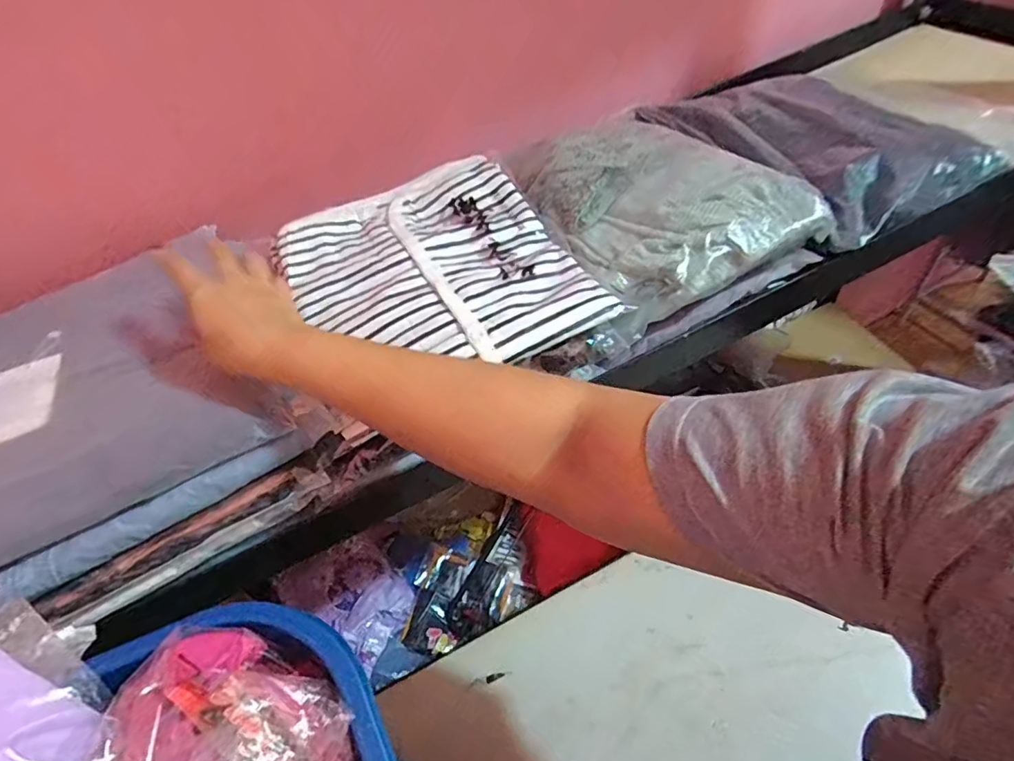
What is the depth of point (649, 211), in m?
0.523
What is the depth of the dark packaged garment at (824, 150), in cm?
61.1
